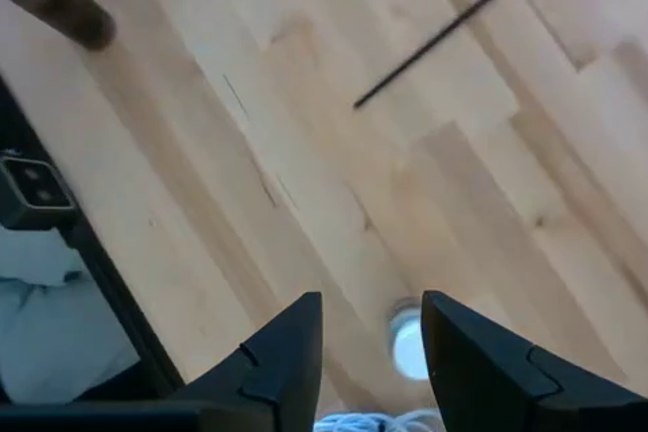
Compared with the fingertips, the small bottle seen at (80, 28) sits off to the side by 20cm to the left.
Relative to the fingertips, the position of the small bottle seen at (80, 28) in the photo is higher.
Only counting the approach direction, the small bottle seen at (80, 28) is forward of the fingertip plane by 25cm.
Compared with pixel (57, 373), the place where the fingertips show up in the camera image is higher.
